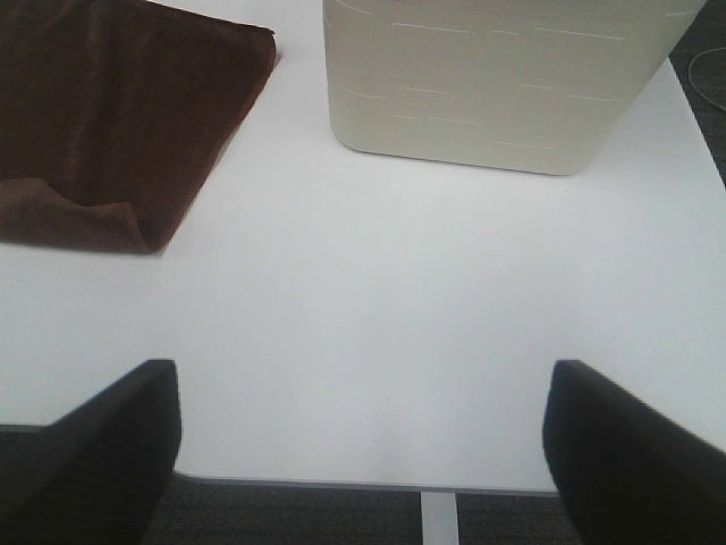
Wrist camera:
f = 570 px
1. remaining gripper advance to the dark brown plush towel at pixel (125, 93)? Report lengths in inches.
Approx. 15.6 inches.
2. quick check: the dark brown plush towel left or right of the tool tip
Left.
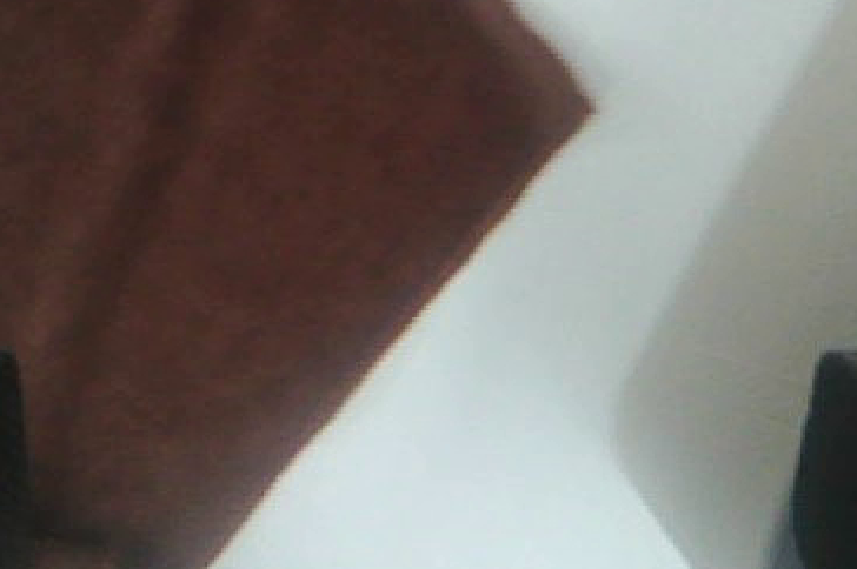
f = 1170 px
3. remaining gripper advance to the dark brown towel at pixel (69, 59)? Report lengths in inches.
Approx. 10.0 inches.
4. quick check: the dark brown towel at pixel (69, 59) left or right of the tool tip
Left.
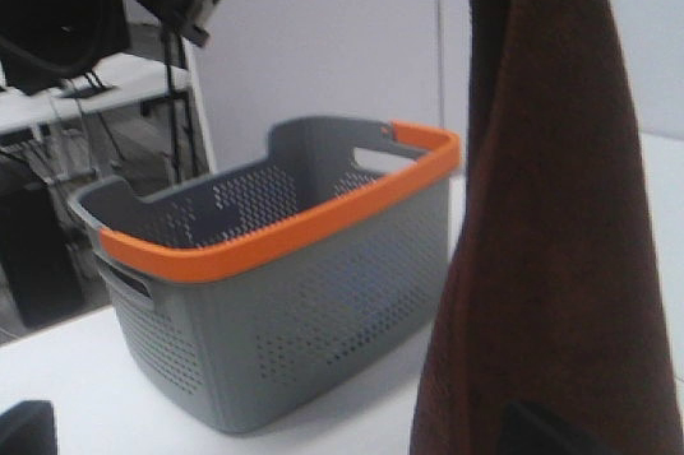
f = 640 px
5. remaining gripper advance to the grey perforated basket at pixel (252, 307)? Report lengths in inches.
Approx. 11.3 inches.
